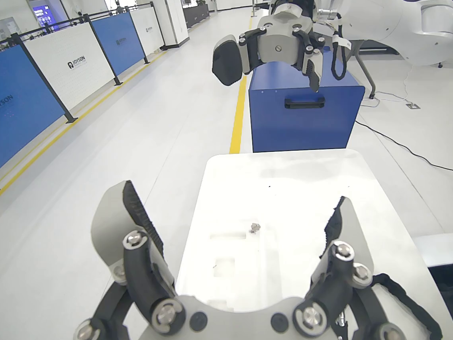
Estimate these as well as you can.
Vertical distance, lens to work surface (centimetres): 47.0
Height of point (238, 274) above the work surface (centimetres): 3.0
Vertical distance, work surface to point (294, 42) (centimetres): 42.4
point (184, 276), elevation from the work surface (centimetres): 3.0
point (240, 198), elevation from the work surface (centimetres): 0.0
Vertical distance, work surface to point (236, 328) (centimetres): 39.9
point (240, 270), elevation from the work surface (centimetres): 3.0
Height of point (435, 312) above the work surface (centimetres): 0.0
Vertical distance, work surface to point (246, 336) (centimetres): 39.9
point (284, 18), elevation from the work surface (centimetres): 44.8
